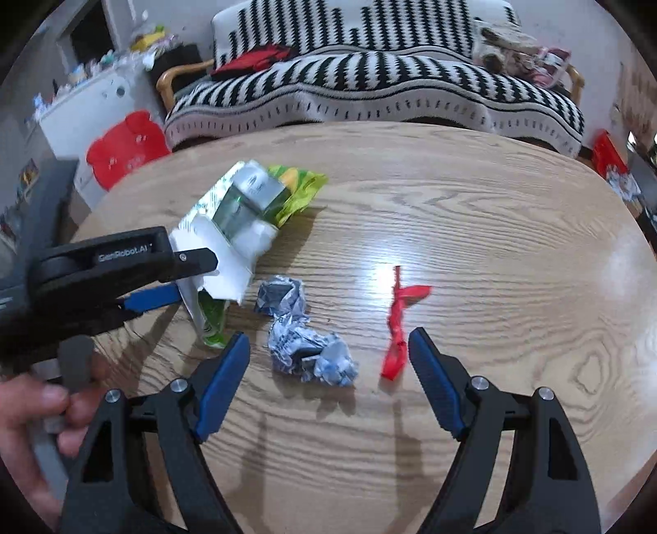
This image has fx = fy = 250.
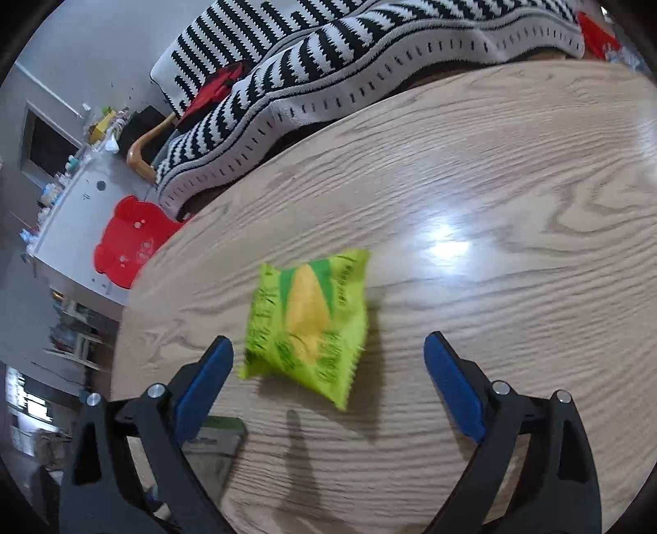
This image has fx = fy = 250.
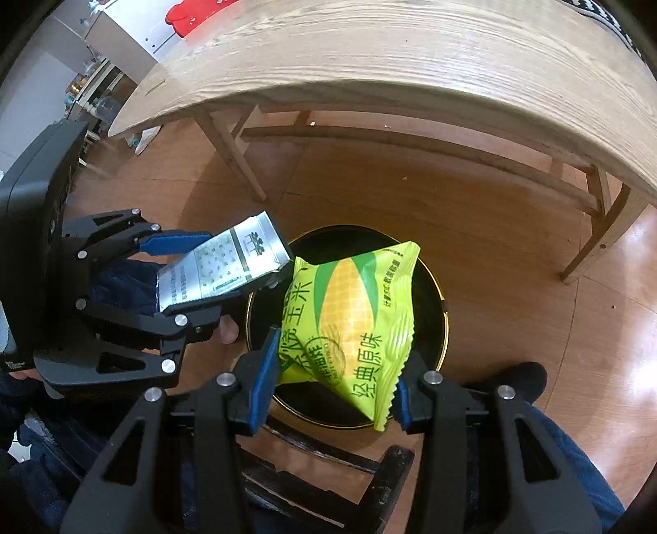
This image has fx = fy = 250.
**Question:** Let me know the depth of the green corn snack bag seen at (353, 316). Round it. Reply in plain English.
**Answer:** The depth of the green corn snack bag seen at (353, 316) is 4 inches.

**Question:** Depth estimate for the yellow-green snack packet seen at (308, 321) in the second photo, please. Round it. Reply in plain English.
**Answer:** Looking through the camera, the yellow-green snack packet seen at (308, 321) in the second photo is about 4 inches away.

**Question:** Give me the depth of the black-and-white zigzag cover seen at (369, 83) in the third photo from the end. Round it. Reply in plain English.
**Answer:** The range from the camera to the black-and-white zigzag cover seen at (369, 83) in the third photo from the end is 23 inches.

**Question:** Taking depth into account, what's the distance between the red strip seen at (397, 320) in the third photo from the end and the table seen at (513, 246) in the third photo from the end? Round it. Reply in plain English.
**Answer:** Straight-line distance, the red strip seen at (397, 320) in the third photo from the end to the table seen at (513, 246) in the third photo from the end: 5 inches.

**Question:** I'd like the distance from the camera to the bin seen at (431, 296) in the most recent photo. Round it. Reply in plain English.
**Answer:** The distance from the camera to the bin seen at (431, 296) in the most recent photo is 10 inches.

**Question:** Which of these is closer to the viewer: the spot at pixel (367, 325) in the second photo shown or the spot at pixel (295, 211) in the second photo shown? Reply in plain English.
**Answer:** The spot at pixel (367, 325) in the second photo shown and the spot at pixel (295, 211) in the second photo shown differ in depth, and the closer of them is the spot at pixel (367, 325) in the second photo shown.

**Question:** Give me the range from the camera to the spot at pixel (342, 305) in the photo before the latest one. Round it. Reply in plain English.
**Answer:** The scene depth at the spot at pixel (342, 305) in the photo before the latest one is 5 inches.

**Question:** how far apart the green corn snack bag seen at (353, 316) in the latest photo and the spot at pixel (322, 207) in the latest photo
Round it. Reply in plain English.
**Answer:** The distance of the green corn snack bag seen at (353, 316) in the latest photo from the spot at pixel (322, 207) in the latest photo is about 22 inches.

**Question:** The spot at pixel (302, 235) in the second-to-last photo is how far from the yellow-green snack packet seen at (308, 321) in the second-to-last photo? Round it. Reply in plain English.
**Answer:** A straight line from the yellow-green snack packet seen at (308, 321) in the second-to-last photo to the spot at pixel (302, 235) in the second-to-last photo would be 4 inches long.

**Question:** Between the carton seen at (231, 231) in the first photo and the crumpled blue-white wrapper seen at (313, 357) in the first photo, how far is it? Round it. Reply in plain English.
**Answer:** The crumpled blue-white wrapper seen at (313, 357) in the first photo and the carton seen at (231, 231) in the first photo sit about 5 inches from each other.

